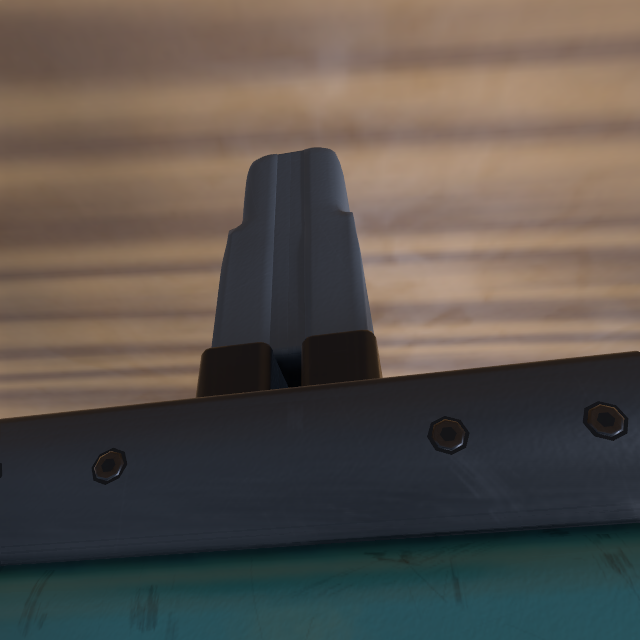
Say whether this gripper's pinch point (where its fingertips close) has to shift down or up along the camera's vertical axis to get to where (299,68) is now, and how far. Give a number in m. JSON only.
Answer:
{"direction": "up", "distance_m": 0.050}

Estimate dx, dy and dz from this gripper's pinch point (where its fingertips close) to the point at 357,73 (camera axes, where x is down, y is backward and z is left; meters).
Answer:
(-0.049, -0.031, -0.014)

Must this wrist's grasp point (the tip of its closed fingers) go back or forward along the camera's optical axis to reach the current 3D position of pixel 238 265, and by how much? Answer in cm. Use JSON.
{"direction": "back", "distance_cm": 3.4}

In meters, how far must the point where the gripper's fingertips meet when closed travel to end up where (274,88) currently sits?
0.058

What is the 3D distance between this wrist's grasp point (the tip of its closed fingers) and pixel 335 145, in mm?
61

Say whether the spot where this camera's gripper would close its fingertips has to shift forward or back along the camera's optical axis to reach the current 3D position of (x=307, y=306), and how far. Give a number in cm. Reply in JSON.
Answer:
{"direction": "back", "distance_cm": 4.3}

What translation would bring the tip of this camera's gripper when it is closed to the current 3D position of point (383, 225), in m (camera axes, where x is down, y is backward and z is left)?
(-0.012, -0.081, -0.028)

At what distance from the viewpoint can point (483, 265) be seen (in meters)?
0.230

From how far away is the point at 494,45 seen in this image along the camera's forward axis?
0.504 feet

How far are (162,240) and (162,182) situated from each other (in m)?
0.030

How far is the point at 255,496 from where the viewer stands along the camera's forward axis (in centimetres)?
6.2

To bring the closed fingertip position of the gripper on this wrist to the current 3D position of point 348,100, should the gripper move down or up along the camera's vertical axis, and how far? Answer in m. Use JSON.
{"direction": "up", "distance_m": 0.044}

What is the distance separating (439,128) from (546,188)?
0.052 m

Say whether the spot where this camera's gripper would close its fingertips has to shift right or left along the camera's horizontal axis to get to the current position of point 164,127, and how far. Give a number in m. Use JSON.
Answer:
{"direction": "left", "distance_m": 0.048}

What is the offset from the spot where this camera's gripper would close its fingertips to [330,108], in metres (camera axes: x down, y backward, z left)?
(-0.042, -0.040, -0.006)

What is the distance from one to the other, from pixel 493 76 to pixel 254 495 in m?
0.150

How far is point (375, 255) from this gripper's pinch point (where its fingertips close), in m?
0.098

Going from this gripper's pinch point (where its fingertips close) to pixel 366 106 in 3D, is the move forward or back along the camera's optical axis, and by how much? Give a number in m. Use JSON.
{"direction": "forward", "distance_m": 0.039}

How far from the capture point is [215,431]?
0.068m

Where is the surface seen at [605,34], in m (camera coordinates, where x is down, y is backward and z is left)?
(-0.082, -0.152, -0.082)
